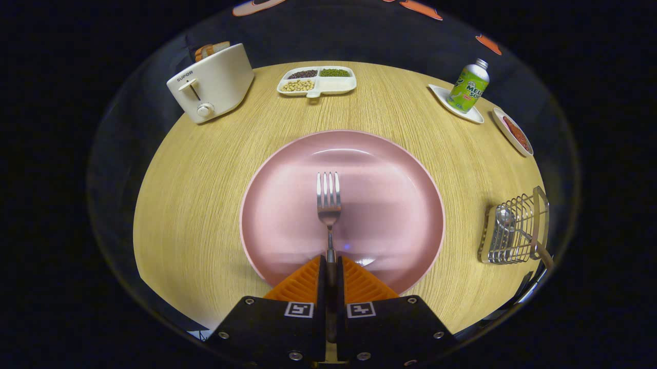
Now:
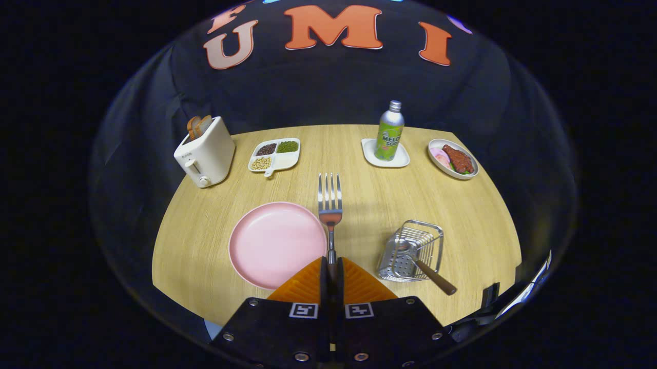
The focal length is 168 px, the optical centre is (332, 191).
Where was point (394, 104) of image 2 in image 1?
[481, 61]
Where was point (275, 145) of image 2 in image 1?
[316, 71]
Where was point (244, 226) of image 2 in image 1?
[272, 171]
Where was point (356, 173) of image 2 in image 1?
[437, 116]
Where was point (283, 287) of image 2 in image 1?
on the gripper
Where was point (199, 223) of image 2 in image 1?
[189, 175]
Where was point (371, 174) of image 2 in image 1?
[452, 121]
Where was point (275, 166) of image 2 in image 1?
[321, 89]
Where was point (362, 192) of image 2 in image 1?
[451, 139]
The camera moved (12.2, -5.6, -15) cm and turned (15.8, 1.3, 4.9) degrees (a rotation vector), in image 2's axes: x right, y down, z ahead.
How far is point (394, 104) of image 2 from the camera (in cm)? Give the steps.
Same point in image 1: (481, 61)
Lens distortion: too large to triangulate
Depth ≈ 32.5 cm
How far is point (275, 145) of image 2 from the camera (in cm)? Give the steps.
Same point in image 1: (316, 71)
Lens distortion: too large to triangulate
Depth ≈ 53.2 cm
